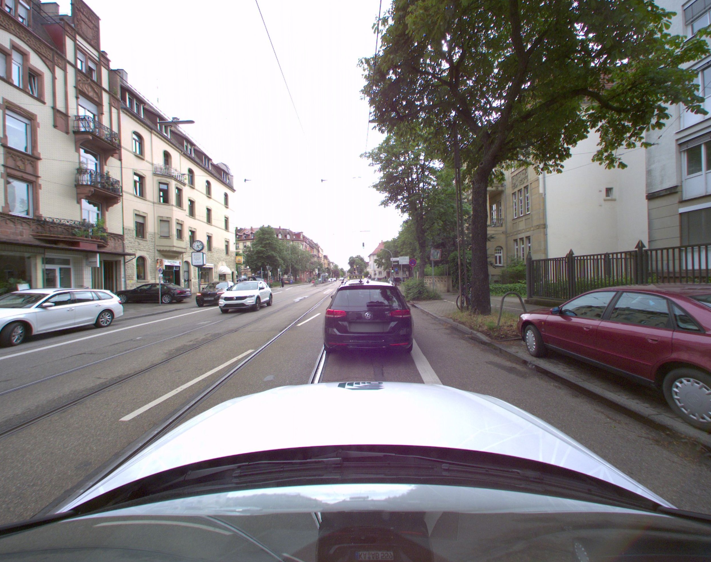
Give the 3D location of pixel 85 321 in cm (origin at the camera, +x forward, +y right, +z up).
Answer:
(957, -931, -137)

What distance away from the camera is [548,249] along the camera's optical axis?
20.3m

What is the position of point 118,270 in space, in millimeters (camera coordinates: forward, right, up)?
(21140, -18138, 845)

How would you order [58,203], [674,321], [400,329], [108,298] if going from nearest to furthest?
[674,321] < [400,329] < [108,298] < [58,203]

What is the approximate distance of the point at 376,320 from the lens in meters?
4.78

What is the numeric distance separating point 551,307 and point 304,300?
51.9 ft

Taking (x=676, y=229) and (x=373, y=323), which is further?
(x=676, y=229)

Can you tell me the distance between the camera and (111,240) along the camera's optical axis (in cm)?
2050

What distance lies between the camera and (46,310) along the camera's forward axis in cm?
831

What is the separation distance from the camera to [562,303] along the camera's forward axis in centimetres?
474

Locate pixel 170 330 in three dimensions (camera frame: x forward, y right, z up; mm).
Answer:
(8803, -5870, -1548)

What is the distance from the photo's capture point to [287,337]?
7179 mm

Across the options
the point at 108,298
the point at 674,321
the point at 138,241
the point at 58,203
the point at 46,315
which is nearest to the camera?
the point at 674,321

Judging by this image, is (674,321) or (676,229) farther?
(676,229)

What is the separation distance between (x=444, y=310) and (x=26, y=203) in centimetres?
2574

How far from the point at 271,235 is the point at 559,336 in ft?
200

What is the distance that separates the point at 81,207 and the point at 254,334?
19.8 metres

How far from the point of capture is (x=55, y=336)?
8.70 m

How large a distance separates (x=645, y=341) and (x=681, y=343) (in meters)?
0.37

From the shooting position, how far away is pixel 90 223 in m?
18.0

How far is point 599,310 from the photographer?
404 cm

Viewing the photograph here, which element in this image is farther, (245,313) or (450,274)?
(450,274)

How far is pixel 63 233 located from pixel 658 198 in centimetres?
3227
